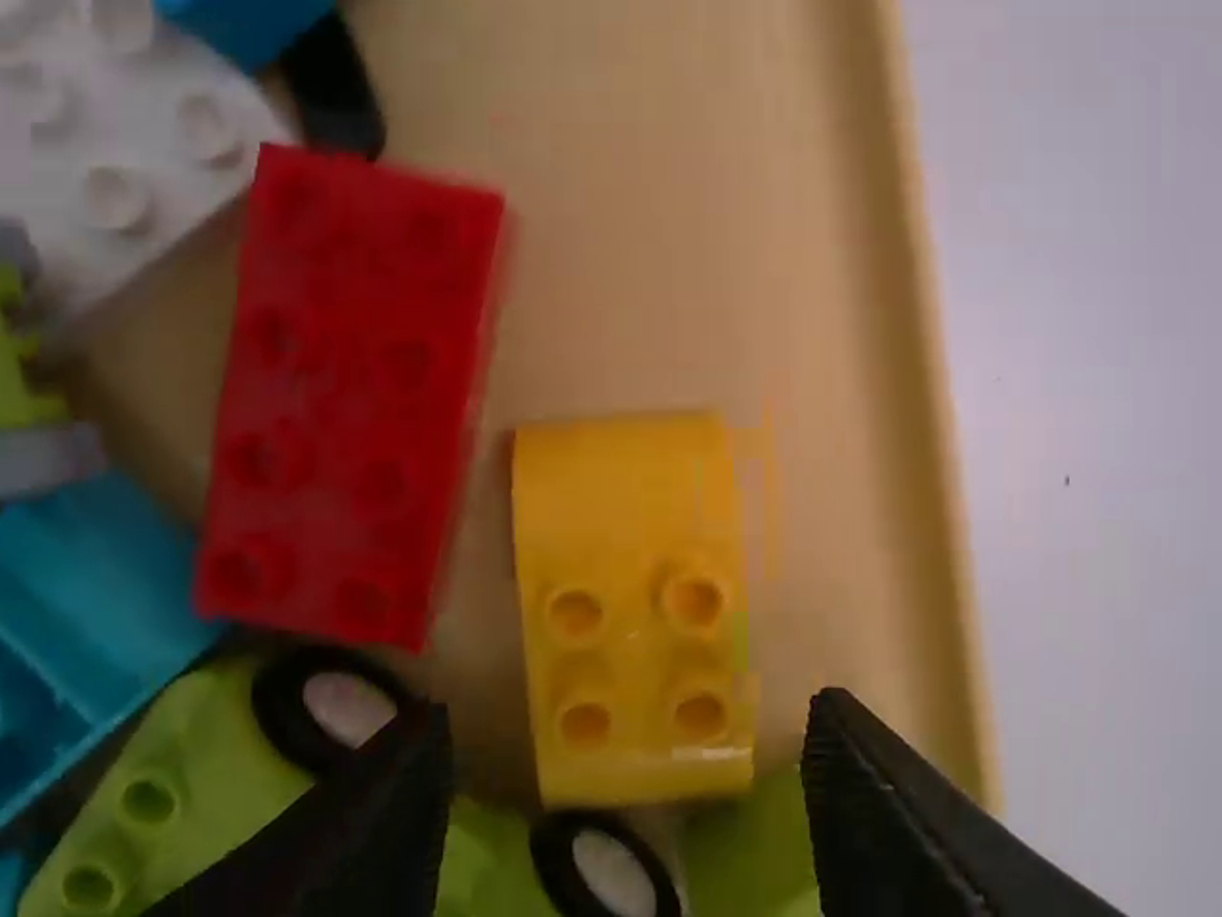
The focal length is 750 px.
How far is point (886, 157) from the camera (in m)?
0.117
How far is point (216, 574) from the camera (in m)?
0.102
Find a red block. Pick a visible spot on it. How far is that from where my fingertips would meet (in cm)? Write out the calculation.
Where the fingertips would meet: at (631, 736), depth: about 9.5 cm
Red block: at (344, 392), depth: about 9.9 cm
Ahead = object depth - fingertip depth = 9.9 - 9.5 = 0.4 cm
Right of the fingertips: about -3.8 cm
Down from the fingertips: about -4.4 cm
Straight-line distance = sqrt(ahead^2 + right^2 + down^2) = sqrt(0.4^2 + (-3.8)^2 + (-4.4)^2) = 5.8 cm
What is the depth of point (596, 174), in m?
0.116
